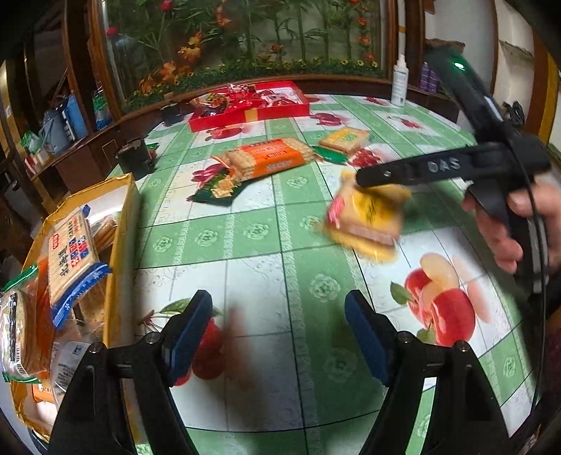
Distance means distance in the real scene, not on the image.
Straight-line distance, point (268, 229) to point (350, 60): 1440 mm.
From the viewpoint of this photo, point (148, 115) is 1019 mm away.
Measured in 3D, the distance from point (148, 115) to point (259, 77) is 712 mm.
